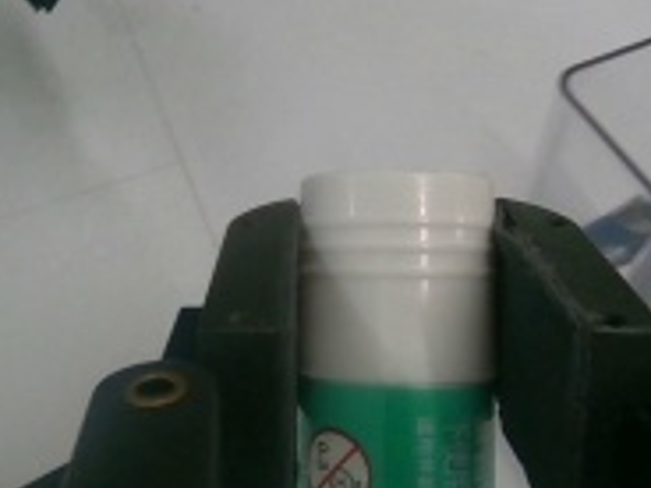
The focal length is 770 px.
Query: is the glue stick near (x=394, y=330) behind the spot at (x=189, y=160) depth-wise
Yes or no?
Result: no
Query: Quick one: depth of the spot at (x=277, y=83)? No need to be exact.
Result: 31 cm
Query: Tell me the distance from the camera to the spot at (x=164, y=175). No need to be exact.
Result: 29 cm
